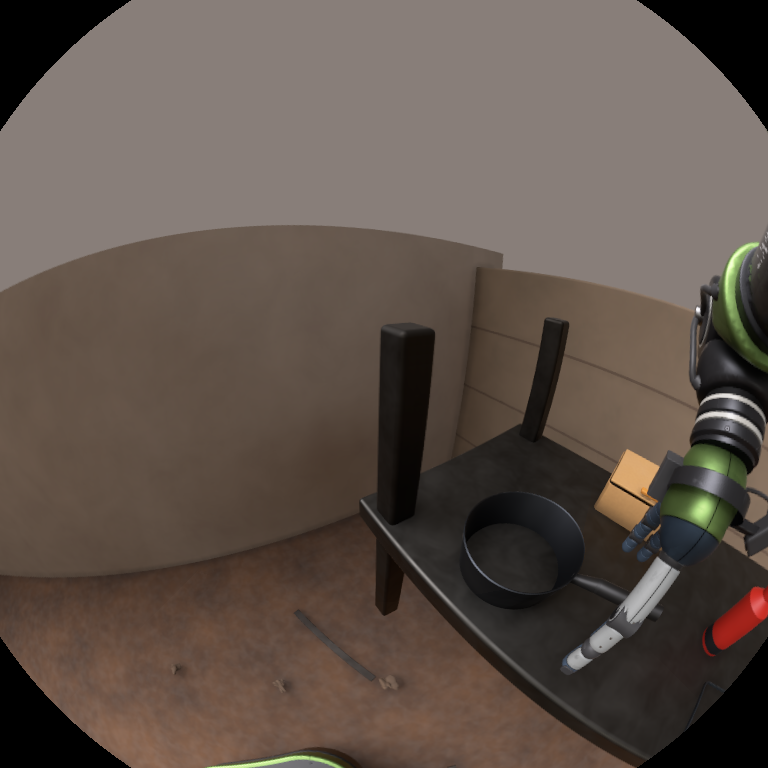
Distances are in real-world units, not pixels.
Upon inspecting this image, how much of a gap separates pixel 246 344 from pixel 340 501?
2.891 feet

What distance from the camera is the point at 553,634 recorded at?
0.644ft

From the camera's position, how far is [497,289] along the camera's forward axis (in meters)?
1.156

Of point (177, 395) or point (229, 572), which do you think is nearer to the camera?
point (177, 395)

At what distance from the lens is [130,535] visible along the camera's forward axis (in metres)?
0.710

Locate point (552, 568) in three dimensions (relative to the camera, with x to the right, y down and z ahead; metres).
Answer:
(0.249, 0.273, 0.293)

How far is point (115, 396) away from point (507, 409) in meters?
1.602

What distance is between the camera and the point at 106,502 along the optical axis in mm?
626

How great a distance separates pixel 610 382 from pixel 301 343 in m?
1.134

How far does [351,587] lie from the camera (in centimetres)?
96.3

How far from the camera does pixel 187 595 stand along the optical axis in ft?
2.465

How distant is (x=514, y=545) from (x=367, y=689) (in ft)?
2.853

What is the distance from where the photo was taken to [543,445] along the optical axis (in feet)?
1.943

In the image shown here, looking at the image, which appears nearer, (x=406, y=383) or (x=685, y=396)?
(x=406, y=383)

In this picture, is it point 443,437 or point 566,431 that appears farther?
point 443,437

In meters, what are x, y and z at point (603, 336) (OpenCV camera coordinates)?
(0.801, -0.173, 0.780)

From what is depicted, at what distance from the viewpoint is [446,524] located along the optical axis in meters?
0.397

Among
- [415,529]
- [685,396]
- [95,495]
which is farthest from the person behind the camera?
[95,495]

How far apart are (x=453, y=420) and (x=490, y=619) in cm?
132.2

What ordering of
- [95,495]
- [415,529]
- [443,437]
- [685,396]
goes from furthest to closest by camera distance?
[443,437]
[95,495]
[685,396]
[415,529]

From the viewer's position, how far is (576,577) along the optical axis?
221 millimetres

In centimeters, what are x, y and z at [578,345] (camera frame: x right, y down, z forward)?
(74.9, -14.8, 87.8)

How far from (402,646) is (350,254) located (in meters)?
1.463
